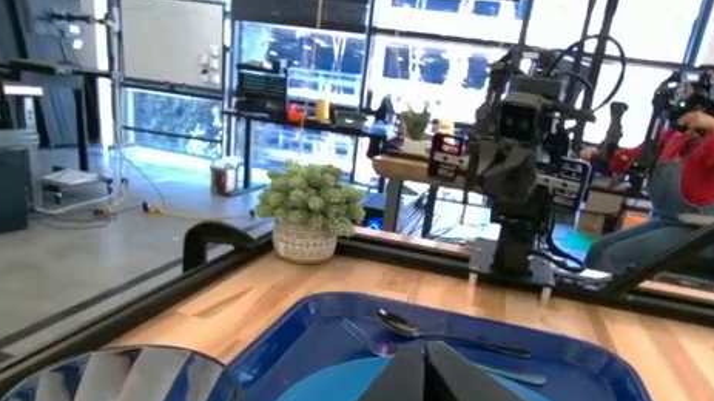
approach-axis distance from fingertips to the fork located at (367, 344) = 35.9 centimetres
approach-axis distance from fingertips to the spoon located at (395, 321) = 40.2 centimetres
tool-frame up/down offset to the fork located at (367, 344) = Down: 18.3 centimetres
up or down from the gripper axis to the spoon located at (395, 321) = Down
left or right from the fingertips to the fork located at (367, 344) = Left
